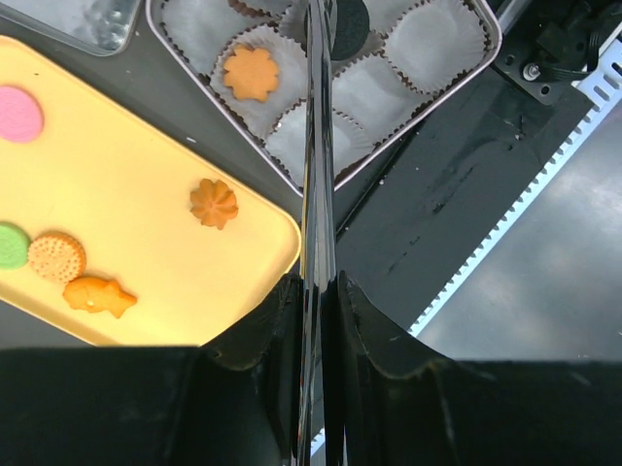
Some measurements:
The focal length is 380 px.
- Which object, the spot at (549,332) or the spot at (450,99), has more distance to the camera?
- The spot at (549,332).
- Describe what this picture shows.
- A gripper is seen from above over a dark surface, with small cookie-like pieces on a yellow tray and a second tray holding pleated paper cups.
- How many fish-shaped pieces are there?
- There is one fish-shaped piece.
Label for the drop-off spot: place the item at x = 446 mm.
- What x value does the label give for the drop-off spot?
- The label gives an x value of 446 mm.
- Looking at this photo, what's the depth of the yellow tray at (146,154) in cm?
- 32.6 cm.
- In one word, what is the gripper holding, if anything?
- Nothing
